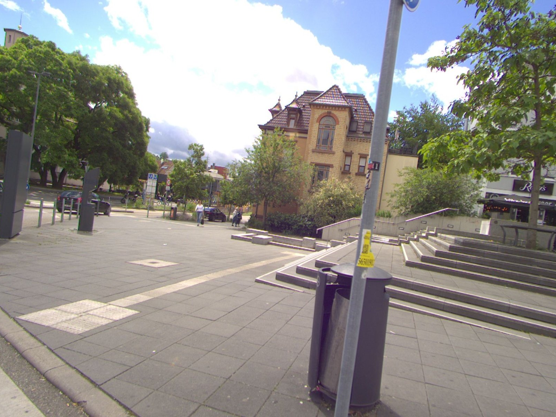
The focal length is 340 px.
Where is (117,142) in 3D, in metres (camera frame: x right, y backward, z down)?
(-19.44, -42.42, -7.65)

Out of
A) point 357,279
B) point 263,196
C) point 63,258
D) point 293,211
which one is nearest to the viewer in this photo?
point 357,279

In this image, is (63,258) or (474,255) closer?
(63,258)

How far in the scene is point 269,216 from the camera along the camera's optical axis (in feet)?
85.6

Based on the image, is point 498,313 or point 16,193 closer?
point 498,313

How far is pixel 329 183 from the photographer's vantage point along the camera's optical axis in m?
24.9

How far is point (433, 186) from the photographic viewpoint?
71.3 feet

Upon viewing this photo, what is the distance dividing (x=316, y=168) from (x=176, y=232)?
49.5 feet

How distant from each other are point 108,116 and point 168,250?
36.4m

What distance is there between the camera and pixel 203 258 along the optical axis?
30.1ft

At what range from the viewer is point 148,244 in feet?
35.6

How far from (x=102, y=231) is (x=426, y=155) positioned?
11689 mm

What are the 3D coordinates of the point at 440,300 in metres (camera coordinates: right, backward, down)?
(2.71, -5.58, 1.47)

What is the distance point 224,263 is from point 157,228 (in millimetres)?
10097

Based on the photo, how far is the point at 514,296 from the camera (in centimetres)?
602

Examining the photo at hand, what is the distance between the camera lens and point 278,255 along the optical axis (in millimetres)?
12218

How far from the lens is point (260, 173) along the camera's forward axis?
88.3ft

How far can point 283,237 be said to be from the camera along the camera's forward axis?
22.9 meters

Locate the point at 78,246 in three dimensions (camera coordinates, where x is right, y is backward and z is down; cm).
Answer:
(-506, -883, 94)

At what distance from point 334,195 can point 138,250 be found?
1722 cm

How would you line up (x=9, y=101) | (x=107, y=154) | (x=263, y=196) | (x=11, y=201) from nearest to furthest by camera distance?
(x=11, y=201)
(x=263, y=196)
(x=9, y=101)
(x=107, y=154)

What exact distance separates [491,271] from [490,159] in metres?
3.14

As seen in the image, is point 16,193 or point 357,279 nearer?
point 357,279
